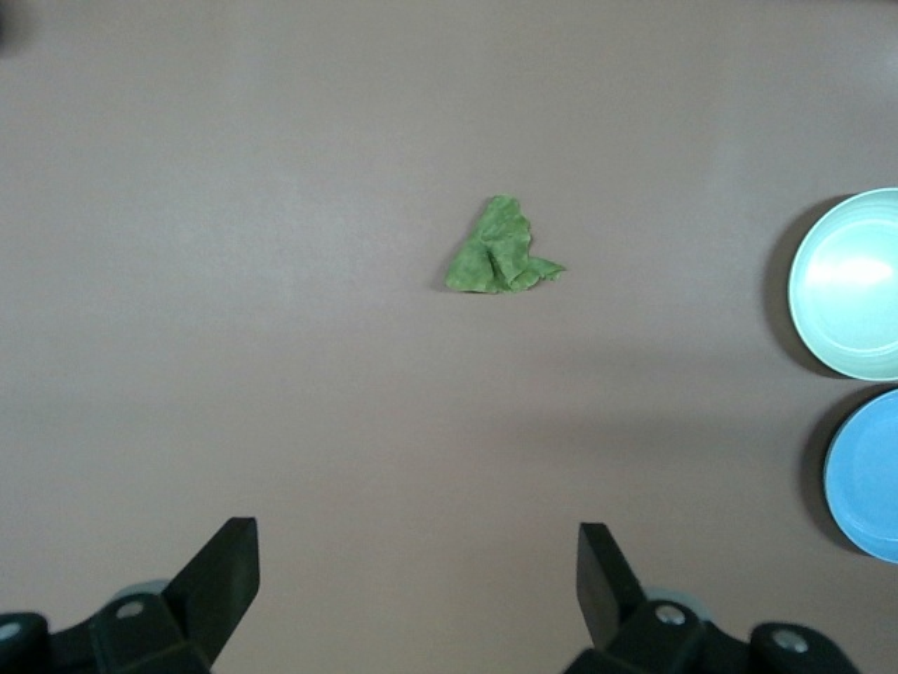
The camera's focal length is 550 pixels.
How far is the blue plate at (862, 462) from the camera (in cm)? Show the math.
Physical span ~ 15.2 cm
Edge pixels: (860, 407), (860, 548)
Span in the image = 548 - 407 = 141 px
Distance = focal length * physical span / span in the image = 550 * 15.2 / 141 = 59.3 cm
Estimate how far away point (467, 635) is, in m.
0.611
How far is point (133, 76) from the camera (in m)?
0.572
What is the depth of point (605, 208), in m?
0.575
